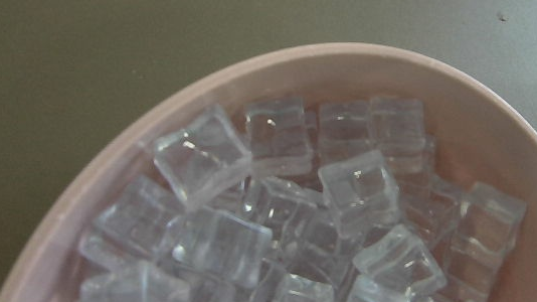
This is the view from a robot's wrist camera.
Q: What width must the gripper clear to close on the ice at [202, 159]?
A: Best guess: 0.025 m.
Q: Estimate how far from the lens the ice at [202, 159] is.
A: Depth: 0.145 m.
